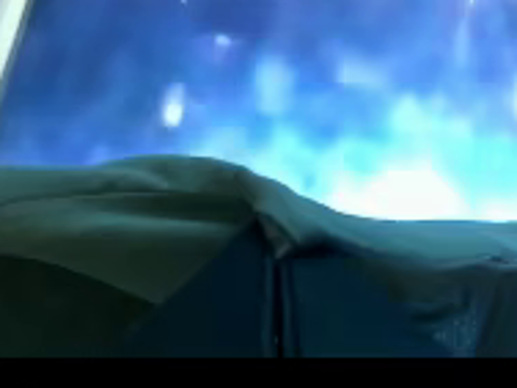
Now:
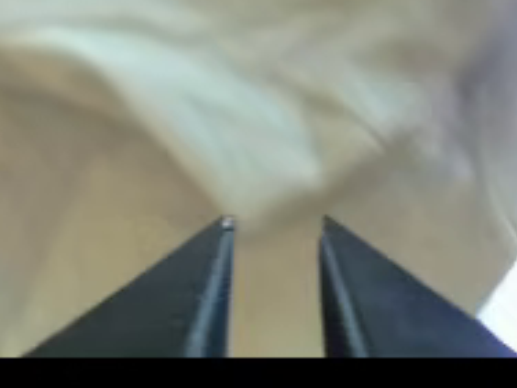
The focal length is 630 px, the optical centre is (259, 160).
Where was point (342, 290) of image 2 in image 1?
on the gripper
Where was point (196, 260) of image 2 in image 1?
on the gripper
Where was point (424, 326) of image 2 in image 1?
on the gripper
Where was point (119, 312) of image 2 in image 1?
on the gripper
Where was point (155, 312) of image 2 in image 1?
on the gripper
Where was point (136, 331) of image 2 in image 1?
on the gripper
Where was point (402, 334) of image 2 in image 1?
on the gripper
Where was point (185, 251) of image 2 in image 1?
on the gripper
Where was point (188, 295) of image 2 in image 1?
on the gripper
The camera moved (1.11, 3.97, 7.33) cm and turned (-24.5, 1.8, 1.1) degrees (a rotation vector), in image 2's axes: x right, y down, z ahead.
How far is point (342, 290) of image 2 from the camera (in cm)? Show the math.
Same point in image 1: it moves with the camera, so can't triangulate
Estimated depth ≈ 13.3 cm
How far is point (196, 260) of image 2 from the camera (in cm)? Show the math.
Same point in image 1: it moves with the camera, so can't triangulate
Estimated depth ≈ 13.4 cm
